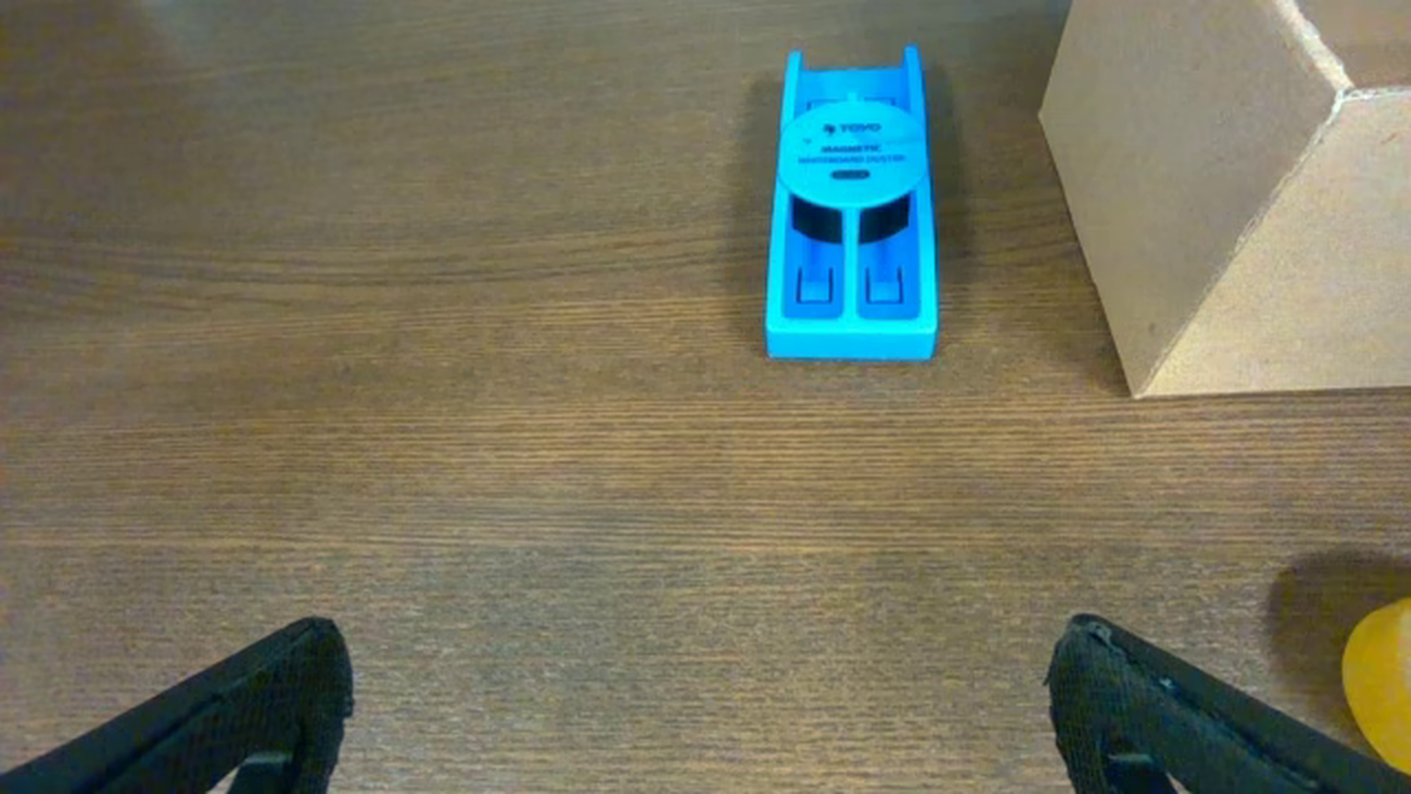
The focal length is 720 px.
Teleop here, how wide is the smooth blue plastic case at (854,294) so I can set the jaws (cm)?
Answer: Approx. 5.2 centimeters.
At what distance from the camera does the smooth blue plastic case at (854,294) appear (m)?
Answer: Approx. 0.223 meters.
